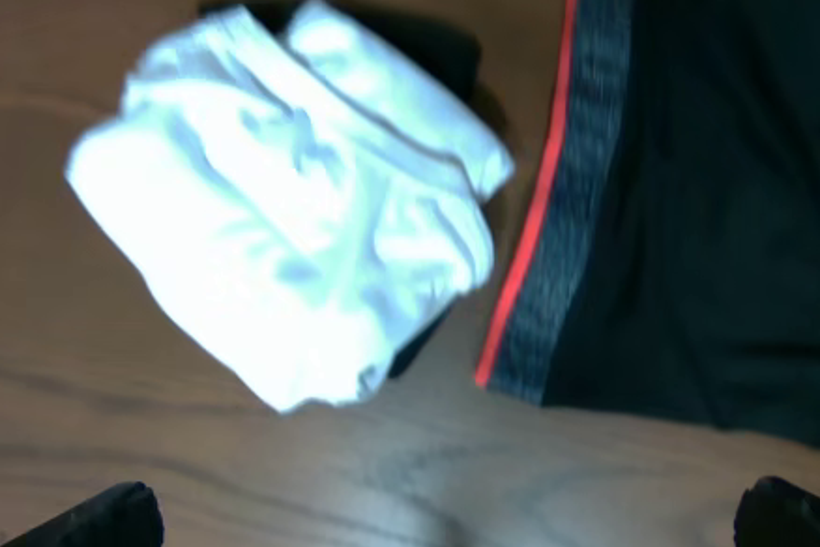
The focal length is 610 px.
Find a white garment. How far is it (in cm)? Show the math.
Position in the image: (285, 173)
Endpoints: (151, 49), (428, 320)
Apparent size = sqrt((428 - 151)^2 + (320 - 49)^2) = 388 px
Physical size: about 22.1 cm
Distance = focal length * physical size / apparent size = 610 * 22.1 / 388 = 34.7 cm
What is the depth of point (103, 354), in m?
0.42
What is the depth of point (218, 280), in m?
0.33
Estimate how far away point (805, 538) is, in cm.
7.9
